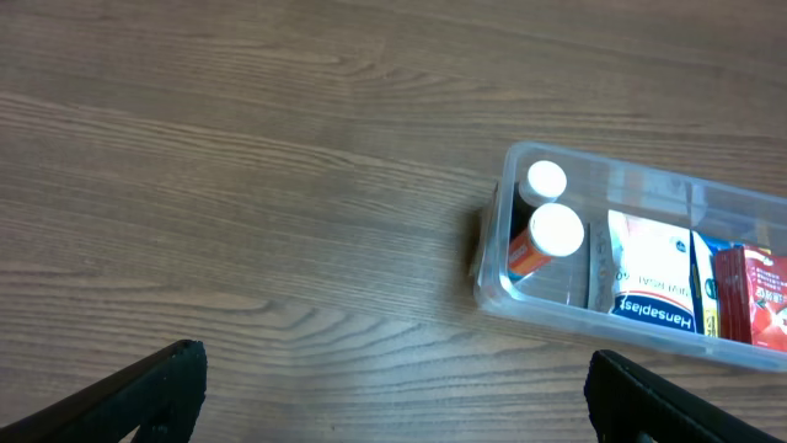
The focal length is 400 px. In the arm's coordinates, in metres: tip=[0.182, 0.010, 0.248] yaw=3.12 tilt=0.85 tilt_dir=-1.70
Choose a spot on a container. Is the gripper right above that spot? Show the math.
Container: at (731, 213)
Where the gripper would land: (356, 378)
Error right in the picture: about 0.320 m
Error up in the picture: about 0.137 m
Picture right, in the arm's axes = (cos(yaw), sin(yaw)) = (cos(3.12), sin(3.12)) = (-1.000, 0.022)
Picture up, in the arm's axes = (-sin(yaw), cos(yaw)) = (-0.022, -1.000)
Move = error right * picture right + error up * picture up = 0.320 * (-1.000, 0.022) + 0.137 * (-0.022, -1.000) = (-0.323, -0.130) m
Target = tip + move = (0.182, 0.010) + (-0.323, -0.130) = (-0.141, -0.120) m
Distance to move = sqrt((-0.323)^2 + (-0.130)^2) = 0.348 m
Lined up (within 0.02 m)? 0.348 >= 0.02, so no
